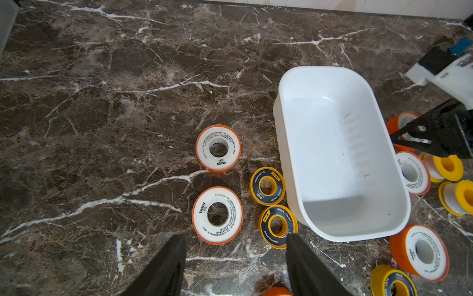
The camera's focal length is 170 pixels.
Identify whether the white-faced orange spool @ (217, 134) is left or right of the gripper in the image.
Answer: Left.
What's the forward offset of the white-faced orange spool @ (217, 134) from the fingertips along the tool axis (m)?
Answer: 0.186 m.
